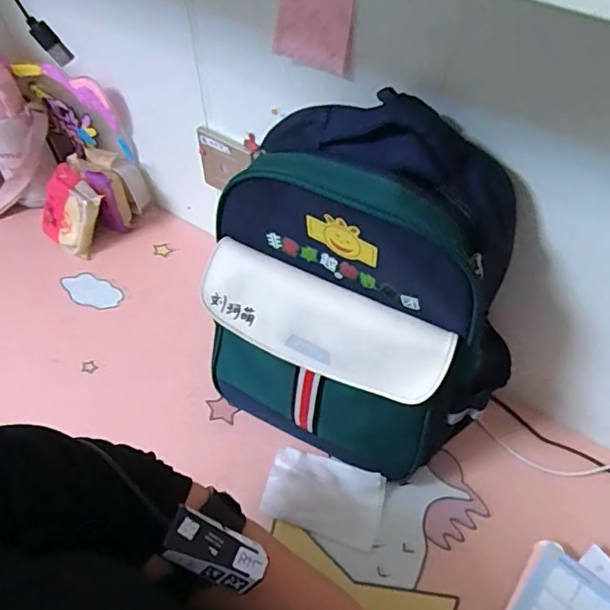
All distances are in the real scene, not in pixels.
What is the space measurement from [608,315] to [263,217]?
358mm

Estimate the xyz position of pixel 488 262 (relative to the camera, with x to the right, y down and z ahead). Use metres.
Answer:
(0.153, -0.035, 0.443)

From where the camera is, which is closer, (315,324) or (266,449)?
(315,324)

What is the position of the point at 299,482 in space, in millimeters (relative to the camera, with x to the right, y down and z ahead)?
(-6, 200, 595)

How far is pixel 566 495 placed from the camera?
589 millimetres

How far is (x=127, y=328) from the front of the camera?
737mm

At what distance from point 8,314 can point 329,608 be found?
0.60 metres

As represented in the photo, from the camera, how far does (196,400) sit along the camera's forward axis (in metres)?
0.66

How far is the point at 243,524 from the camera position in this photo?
0.41 m

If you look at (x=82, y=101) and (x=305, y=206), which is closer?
(x=305, y=206)

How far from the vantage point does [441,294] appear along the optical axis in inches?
16.89

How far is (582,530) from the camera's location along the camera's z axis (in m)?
0.57

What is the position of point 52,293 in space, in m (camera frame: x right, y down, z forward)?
(-0.374, -0.017, 0.779)

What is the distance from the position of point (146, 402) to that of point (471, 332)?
419 millimetres

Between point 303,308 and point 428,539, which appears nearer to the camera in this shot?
point 303,308

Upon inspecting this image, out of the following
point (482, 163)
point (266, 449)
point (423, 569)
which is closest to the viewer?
point (482, 163)

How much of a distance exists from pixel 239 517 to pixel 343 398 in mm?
164

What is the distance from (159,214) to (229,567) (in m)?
0.65

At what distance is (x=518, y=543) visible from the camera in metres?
0.56

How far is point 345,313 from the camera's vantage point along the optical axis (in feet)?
1.57

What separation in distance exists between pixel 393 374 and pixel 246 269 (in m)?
0.17

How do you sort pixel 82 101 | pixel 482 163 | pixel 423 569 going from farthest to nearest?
pixel 82 101 → pixel 423 569 → pixel 482 163

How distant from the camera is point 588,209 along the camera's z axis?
0.49 m
